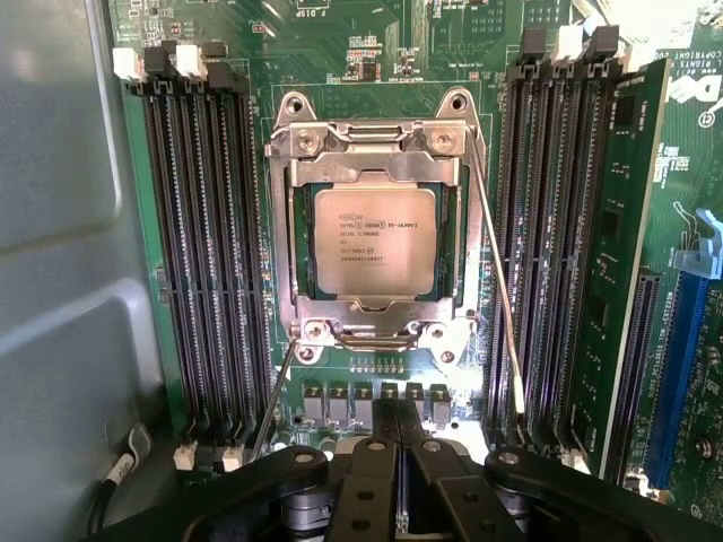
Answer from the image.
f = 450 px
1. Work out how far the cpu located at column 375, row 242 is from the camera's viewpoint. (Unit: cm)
It's 15.8 centimeters away.
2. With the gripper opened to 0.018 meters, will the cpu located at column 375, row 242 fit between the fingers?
No.
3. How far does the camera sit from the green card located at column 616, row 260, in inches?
The green card located at column 616, row 260 sits about 5.5 inches away.
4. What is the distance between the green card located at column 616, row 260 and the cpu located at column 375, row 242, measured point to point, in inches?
Looks like 3.1 inches.
